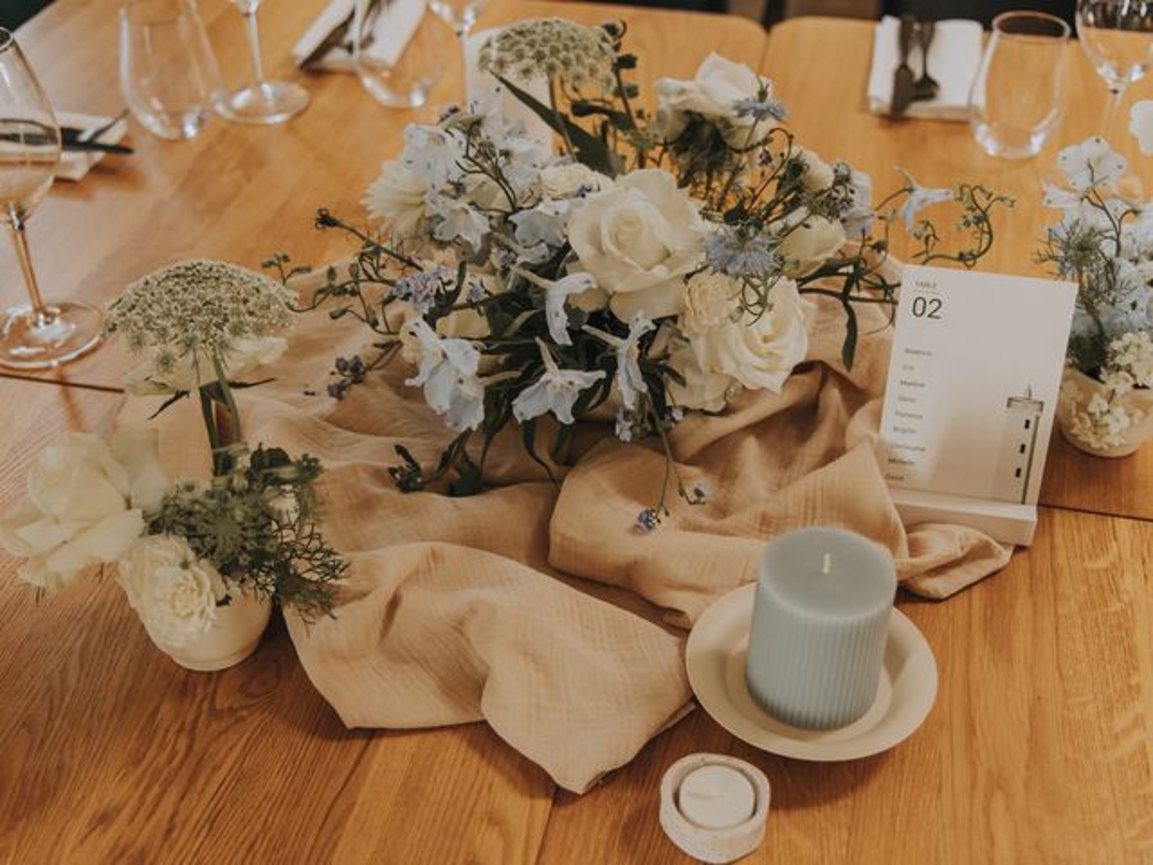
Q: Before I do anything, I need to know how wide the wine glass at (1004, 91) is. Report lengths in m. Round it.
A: roughly 0.07 m
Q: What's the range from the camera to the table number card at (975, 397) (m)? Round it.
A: roughly 1.37 m
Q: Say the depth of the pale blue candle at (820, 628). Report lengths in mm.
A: roughly 1200 mm
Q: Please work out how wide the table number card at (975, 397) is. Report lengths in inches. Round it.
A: roughly 4 in
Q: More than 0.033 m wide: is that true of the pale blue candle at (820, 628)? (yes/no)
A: yes
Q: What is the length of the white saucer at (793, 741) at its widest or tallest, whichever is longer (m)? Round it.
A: roughly 0.14 m
